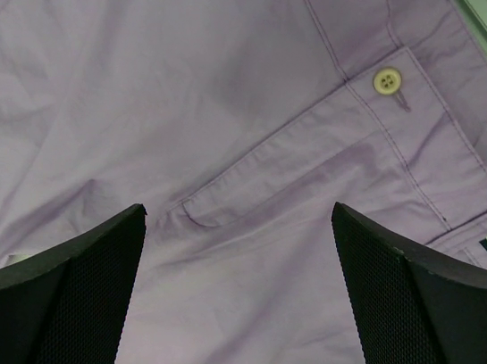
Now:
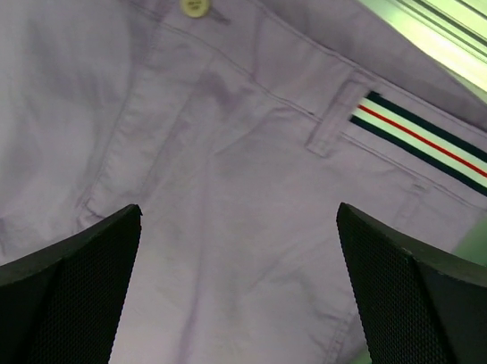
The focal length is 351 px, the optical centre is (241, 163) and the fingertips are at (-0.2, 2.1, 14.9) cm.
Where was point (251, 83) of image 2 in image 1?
[403, 170]
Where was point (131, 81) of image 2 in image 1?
[289, 120]
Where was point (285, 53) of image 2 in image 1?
[451, 160]
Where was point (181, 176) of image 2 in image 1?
[294, 219]
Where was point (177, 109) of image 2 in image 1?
[319, 160]
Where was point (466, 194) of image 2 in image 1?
out of view
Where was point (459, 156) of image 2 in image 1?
out of view
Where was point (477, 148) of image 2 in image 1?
out of view
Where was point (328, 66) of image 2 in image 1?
[483, 187]
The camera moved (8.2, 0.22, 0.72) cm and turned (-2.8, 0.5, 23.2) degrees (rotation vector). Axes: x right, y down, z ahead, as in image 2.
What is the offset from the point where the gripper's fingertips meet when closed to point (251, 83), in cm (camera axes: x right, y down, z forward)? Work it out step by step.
Match in image 1: (403, 170)
Lens distortion: small
Corrected for the turn = (403, 170) rotated by (2.8, -0.5, -23.2) degrees = (386, 89)
Parallax in x = 386 − 251 = 135 px
Pixels from centre = 386 − 241 = 145 px
Depth = (focal length × move right − pixels from centre × move ahead) ÷ parallax = (351 × 8.2 − 145 × 0.72) ÷ 135 = (2878.2 − 104.4) ÷ 135 = 2773.8 ÷ 135 = 20.5 cm
Right of the camera = (x − centre x) × depth ÷ focal length = (251 − 241) × 20.5 ÷ 351 = 0.6 cm
Down from the camera = (y − centre y) × depth ÷ focal length = (83 − 163) × 20.5 ÷ 351 = -4.7 cm
From the fingertips = (right, down, depth) − fingertips = (0.6, -4.7, 20.5) − (-0.2, 2.1, 14.9) = (0.8, -6.8, 5.6) cm
Between the fingers? no
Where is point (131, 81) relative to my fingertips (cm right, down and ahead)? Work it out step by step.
Match in image 1: (289, 120)
Lens distortion: small
Corrected for the turn = (289, 120) rotated by (2.8, -0.5, -23.2) degrees = (262, 88)
Parallax in x = 262 − 131 = 131 px
Pixels from centre = 262 − 241 = 21 px
Depth = (focal length × move right − pixels from centre × move ahead) ÷ parallax = (351 × 8.2 − 21 × 0.72) ÷ 131 = (2878.2 − 15.12) ÷ 131 = 2863.08 ÷ 131 = 21.9 cm
Right of the camera = (x − centre x) × depth ÷ focal length = (131 − 241) × 21.9 ÷ 351 = -6.9 cm
Down from the camera = (y − centre y) × depth ÷ focal length = (81 − 163) × 21.9 ÷ 351 = -5.1 cm
From the fingertips = (right, down, depth) − fingertips = (-6.9, -5.1, 21.9) − (-0.2, 2.1, 14.9) = (-6.7, -7.2, 7.0) cm
Between the fingers? no
